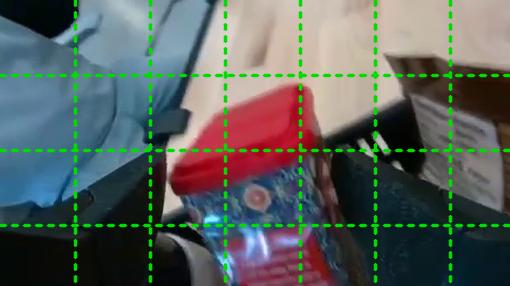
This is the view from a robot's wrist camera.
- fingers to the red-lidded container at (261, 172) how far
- 0.6in
